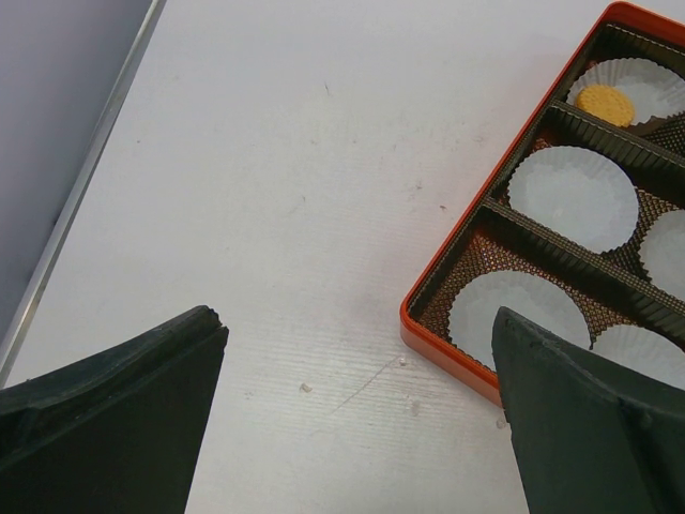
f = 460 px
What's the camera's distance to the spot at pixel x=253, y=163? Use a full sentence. Looking through the camera, the spot at pixel x=253, y=163 is about 16.2 inches away.
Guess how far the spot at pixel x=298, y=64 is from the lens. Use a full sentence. The estimated depth of the spot at pixel x=298, y=64 from the camera is 17.7 inches.
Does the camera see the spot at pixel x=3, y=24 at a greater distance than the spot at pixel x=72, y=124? nope
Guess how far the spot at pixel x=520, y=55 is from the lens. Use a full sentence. Relative to the camera, the spot at pixel x=520, y=55 sits at a depth of 16.7 inches.
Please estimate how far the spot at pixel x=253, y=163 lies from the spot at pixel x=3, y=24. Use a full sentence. A string stretched from the spot at pixel x=253, y=163 to the spot at pixel x=3, y=24 would measure 8.7 inches.
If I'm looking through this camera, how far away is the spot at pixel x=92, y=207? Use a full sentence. The camera's distance to the spot at pixel x=92, y=207 comes out to 16.2 inches.
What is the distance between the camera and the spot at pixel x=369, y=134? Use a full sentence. The estimated depth of the spot at pixel x=369, y=134 from the camera is 16.1 inches.
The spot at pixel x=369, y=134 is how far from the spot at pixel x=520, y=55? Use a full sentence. A straight line from the spot at pixel x=520, y=55 to the spot at pixel x=369, y=134 would be 6.5 inches long.
